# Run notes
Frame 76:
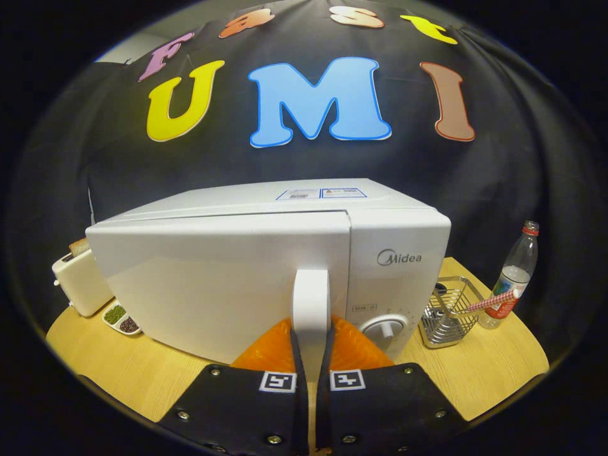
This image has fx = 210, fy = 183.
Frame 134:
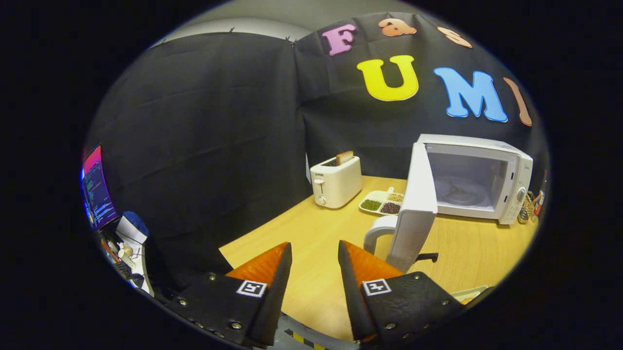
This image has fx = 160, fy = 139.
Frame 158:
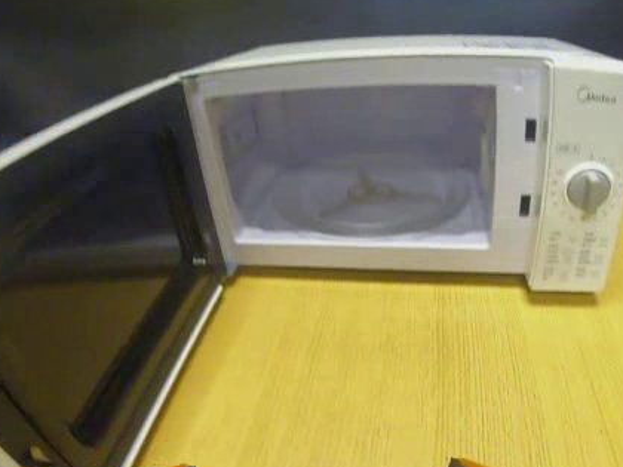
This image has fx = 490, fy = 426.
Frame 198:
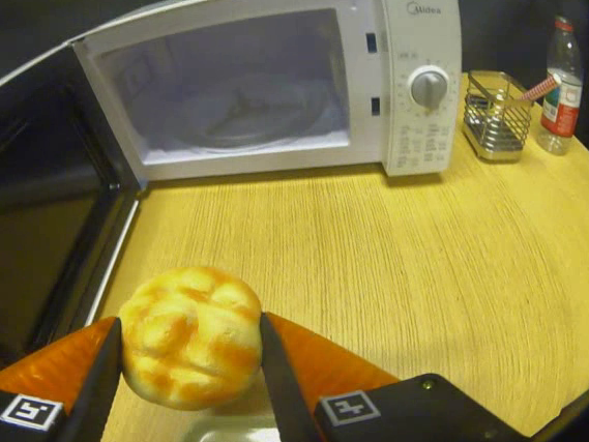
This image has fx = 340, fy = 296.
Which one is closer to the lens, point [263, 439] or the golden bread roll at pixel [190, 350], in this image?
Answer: Comparing point [263, 439] and the golden bread roll at pixel [190, 350], the smaller distance from the camera belongs to the golden bread roll at pixel [190, 350].
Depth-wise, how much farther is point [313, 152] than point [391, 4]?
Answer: Point [313, 152] sits deeper in the scene than point [391, 4], by 156 millimeters.
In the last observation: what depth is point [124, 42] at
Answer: The picture puts point [124, 42] at a depth of 256 millimeters.
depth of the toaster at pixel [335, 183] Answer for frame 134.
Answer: The toaster at pixel [335, 183] appears at a camera distance of 534 millimeters.
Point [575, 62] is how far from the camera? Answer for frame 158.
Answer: The camera depth at point [575, 62] is 309 millimeters.
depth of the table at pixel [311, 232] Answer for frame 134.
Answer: Seen from the camera, the table at pixel [311, 232] lies at a depth of 465 millimeters.
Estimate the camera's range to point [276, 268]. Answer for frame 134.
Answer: The distance between the lens and point [276, 268] is 93 millimeters.
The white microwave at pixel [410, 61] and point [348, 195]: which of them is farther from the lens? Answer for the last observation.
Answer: For the white microwave at pixel [410, 61] versus point [348, 195], the deeper object is point [348, 195].
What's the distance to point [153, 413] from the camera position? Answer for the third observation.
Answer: The z-distance from the camera to point [153, 413] is 336 millimeters.
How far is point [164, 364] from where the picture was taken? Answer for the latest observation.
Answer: The picture puts point [164, 364] at a depth of 111 millimeters.
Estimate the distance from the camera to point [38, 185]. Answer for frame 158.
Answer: The camera is separated from point [38, 185] by 242 millimeters.
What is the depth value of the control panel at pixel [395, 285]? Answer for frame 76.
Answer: The camera is separated from the control panel at pixel [395, 285] by 132 millimeters.
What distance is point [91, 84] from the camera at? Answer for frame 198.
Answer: Point [91, 84] lies at roughly 287 millimeters from the camera.
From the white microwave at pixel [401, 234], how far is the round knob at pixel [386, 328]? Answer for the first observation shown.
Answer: The vector from the white microwave at pixel [401, 234] to the round knob at pixel [386, 328] has a length of 88 millimeters.
